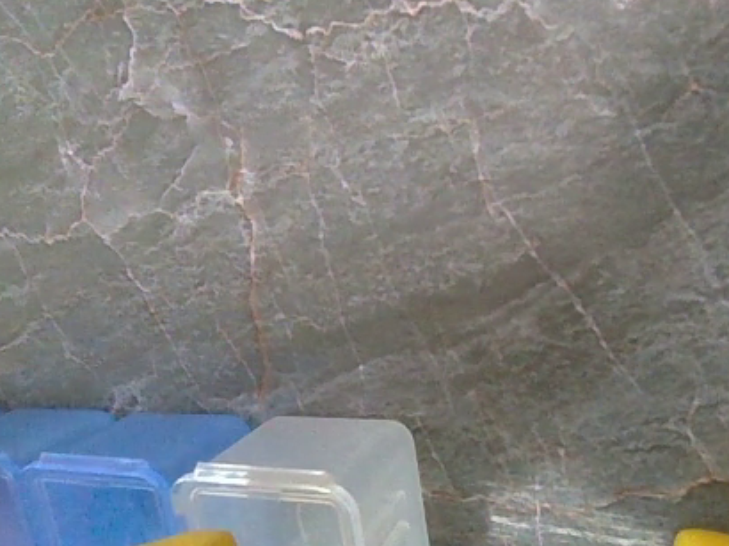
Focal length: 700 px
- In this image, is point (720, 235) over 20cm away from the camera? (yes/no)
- no
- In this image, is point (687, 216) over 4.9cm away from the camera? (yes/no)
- yes
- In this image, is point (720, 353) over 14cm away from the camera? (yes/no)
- no
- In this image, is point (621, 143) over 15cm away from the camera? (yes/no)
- no
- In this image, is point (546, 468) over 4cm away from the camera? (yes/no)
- yes
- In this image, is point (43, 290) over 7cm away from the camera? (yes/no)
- yes
